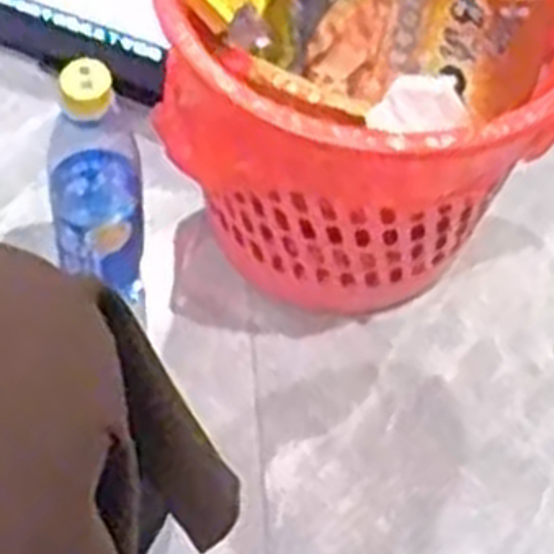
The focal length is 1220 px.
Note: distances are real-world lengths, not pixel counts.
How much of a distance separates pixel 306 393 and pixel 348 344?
0.051 m

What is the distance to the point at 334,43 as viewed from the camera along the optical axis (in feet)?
2.636

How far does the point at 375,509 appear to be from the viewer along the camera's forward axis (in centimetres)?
84.7

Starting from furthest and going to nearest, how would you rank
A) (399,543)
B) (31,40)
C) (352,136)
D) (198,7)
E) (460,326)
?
1. (31,40)
2. (460,326)
3. (399,543)
4. (198,7)
5. (352,136)

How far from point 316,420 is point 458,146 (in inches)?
10.47

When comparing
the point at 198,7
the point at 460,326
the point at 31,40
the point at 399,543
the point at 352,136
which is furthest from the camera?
the point at 31,40

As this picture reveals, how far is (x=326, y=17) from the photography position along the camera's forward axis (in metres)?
0.805

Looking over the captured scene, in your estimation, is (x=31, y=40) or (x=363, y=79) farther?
(x=31, y=40)

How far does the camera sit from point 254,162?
0.744 m

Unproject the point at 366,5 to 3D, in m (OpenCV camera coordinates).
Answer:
(0.055, -0.169, 0.784)

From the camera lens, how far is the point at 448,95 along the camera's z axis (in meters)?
0.783

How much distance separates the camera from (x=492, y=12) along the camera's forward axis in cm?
75.6

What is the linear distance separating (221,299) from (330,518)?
188 mm

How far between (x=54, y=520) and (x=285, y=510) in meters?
0.509

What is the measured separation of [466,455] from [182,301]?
0.239m

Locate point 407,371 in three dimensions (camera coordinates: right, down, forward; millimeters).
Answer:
(95, 70, 899)

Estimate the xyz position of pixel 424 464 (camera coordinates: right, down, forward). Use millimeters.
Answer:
(103, 133, 866)

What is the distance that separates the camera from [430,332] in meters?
0.917

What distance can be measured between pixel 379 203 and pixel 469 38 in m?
0.114

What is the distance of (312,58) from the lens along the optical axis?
0.813 meters

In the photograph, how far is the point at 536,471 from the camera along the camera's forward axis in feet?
2.857

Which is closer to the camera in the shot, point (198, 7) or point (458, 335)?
point (198, 7)

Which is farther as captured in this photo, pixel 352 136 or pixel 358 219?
pixel 358 219
